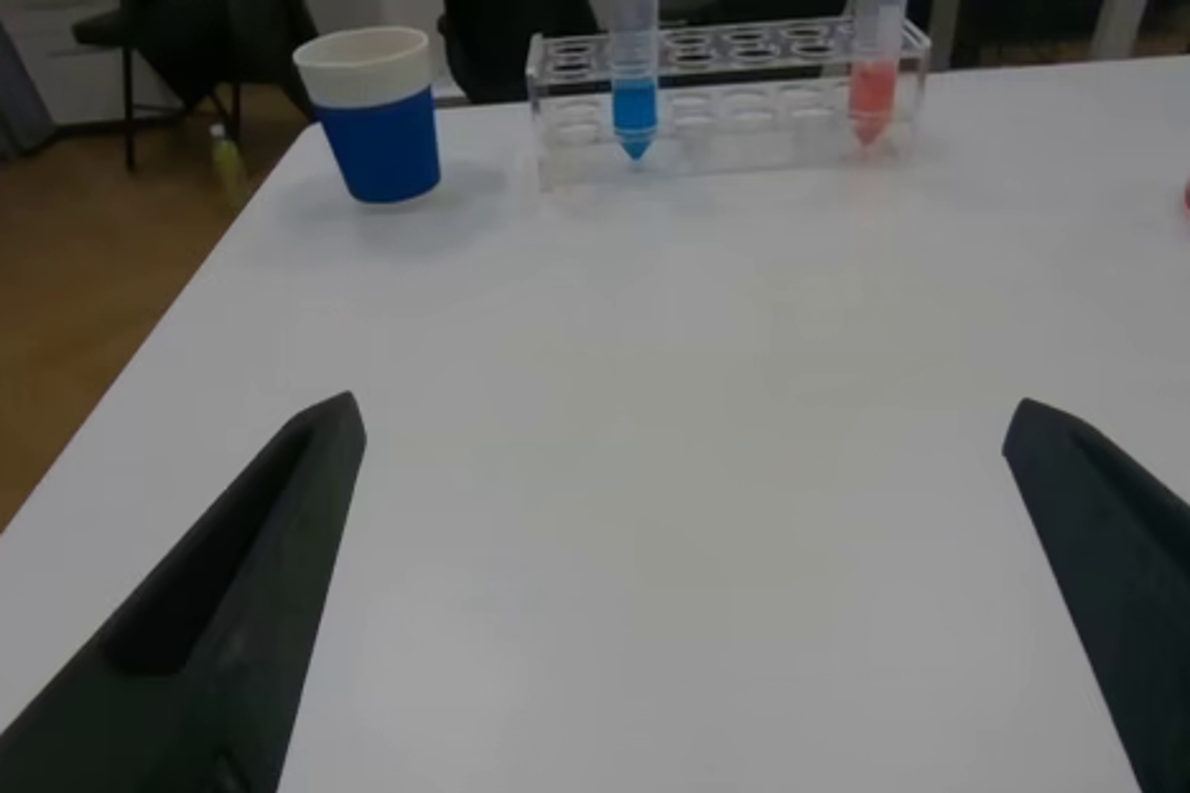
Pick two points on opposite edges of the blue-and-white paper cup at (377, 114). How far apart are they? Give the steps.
Physical span ≈ 6.3 cm
Endpoints: (323, 124), (431, 106)
Span in pixels = √((431 - 323)² + (124 - 106)²) = 109 px
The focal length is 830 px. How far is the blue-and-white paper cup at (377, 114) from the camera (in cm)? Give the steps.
Distance = focal length · physical span / span in pixels = 830 · 6.3 / 109 = 48.0 cm
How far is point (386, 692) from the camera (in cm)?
25.8
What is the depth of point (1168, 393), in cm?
34.0
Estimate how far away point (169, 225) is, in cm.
221.7
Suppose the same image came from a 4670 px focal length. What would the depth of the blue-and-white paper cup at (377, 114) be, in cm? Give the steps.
Distance = focal length · physical span / span in pixels = 4670 · 6.3 / 109 = 269.9 cm
